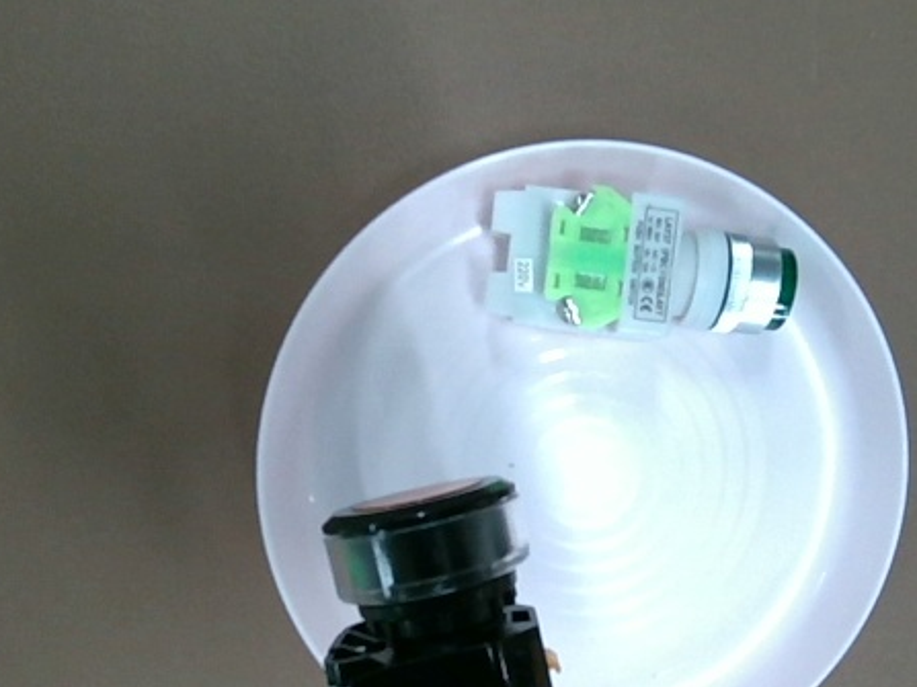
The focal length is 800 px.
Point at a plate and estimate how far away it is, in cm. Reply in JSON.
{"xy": [710, 478], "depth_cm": 24.1}
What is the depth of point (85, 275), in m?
0.22
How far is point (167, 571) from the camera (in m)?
0.23
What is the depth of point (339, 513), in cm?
13.6
